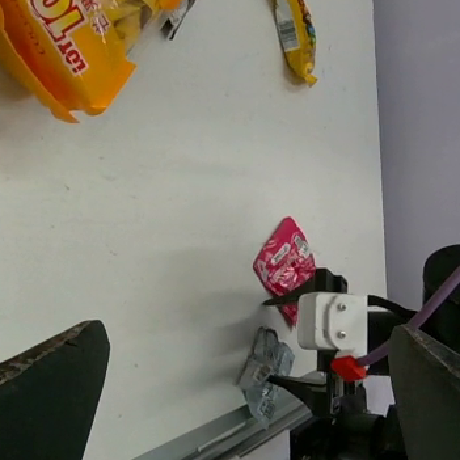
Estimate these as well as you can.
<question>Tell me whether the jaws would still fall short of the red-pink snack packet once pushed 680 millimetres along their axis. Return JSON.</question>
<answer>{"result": false}</answer>
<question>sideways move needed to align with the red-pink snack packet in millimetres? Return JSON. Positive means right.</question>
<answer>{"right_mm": 24}</answer>
